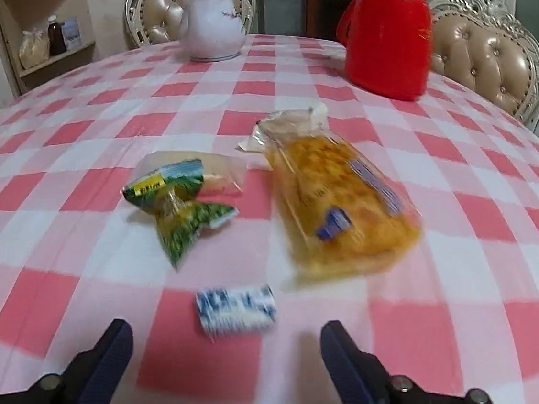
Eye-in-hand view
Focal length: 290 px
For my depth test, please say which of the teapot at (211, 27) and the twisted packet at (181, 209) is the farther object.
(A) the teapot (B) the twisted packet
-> A
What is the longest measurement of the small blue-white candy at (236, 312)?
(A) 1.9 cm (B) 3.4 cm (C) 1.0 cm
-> B
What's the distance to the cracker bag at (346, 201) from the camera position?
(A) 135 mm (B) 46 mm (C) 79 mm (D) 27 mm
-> A
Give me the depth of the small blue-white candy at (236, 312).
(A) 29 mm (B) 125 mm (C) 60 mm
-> B
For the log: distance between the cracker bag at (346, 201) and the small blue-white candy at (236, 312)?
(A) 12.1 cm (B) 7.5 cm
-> B
